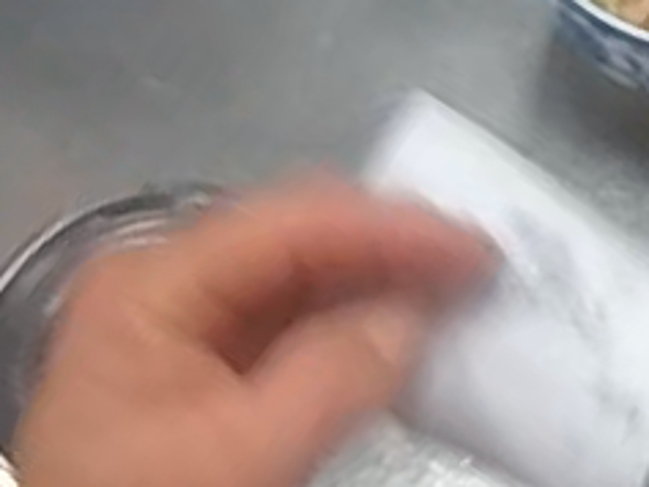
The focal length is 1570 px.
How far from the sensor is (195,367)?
11.91 inches

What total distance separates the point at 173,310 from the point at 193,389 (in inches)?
0.60

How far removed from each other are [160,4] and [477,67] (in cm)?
14.1

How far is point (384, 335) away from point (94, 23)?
41.3 cm

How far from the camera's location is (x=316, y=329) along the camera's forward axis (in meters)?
0.309

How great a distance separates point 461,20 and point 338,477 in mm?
207

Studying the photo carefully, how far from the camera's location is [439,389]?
0.316 m

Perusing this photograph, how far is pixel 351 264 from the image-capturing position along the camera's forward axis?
0.303 meters

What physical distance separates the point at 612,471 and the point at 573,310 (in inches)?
1.31

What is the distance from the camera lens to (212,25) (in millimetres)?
686

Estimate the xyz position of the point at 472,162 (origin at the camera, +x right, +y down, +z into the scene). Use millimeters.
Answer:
(30, -16, 321)

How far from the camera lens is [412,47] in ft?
2.176

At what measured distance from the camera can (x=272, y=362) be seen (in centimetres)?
30.5

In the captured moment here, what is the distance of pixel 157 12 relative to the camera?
0.693 metres

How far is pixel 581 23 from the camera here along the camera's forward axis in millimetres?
576

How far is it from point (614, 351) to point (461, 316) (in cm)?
3.2

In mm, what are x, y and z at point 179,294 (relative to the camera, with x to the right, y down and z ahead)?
(-26, 9, 302)

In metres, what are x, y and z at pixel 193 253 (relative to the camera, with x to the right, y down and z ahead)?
(-0.024, 0.002, 0.301)
